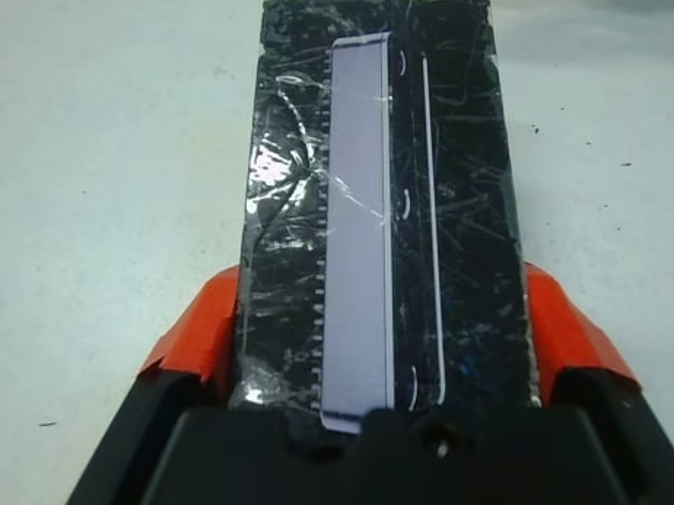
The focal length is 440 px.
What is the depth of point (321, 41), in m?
0.12
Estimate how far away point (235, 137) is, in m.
0.16
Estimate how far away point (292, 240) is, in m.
0.10
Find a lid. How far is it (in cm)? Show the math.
Pixel: (380, 193)
Edge pixels: (245, 220), (515, 222)
Size in pixels = √((515 − 245)² + (222 − 220)²) = 270 px
True size ≈ 6.3 cm
Depth = focal length × true size / size in pixels = 440 × 6.3 / 270 = 10.3 cm
